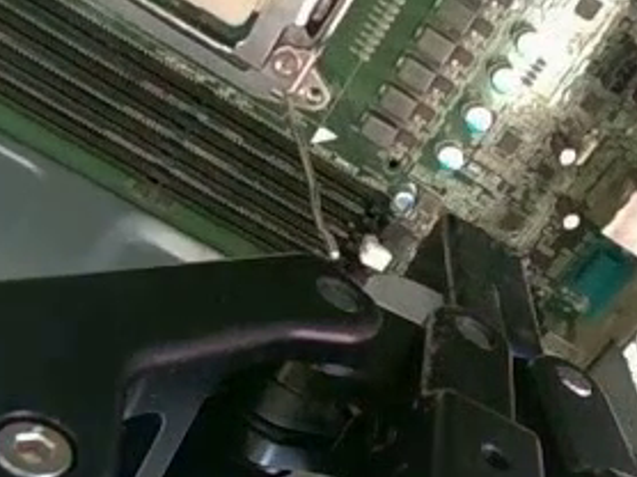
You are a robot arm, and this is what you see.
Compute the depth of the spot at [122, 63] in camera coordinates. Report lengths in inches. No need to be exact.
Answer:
11 inches
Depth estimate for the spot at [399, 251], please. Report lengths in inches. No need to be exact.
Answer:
12 inches
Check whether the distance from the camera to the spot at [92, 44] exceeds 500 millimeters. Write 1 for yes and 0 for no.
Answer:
0
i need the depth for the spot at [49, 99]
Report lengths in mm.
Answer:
295 millimeters
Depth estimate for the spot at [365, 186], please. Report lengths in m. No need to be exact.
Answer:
0.30 meters
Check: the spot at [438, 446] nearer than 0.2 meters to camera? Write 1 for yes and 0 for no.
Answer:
1
